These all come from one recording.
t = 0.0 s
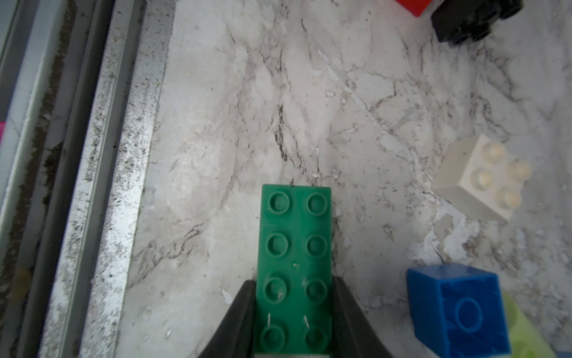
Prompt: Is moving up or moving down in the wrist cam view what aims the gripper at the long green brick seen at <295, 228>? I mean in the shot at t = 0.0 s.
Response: up

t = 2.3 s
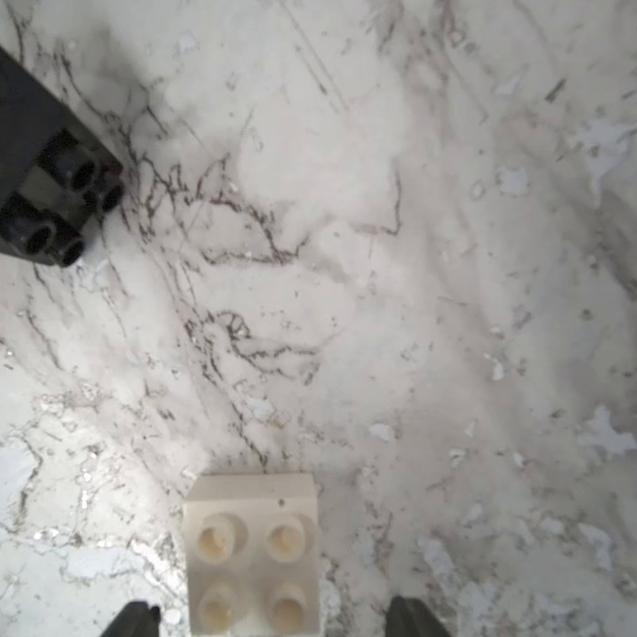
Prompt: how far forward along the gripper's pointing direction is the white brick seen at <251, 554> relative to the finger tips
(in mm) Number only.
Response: 24

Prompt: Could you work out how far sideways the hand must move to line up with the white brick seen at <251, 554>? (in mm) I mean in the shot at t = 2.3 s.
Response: left: 3

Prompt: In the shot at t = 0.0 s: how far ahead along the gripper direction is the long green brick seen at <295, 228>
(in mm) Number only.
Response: 6

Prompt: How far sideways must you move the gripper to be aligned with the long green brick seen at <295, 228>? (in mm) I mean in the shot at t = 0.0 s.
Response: right: 3

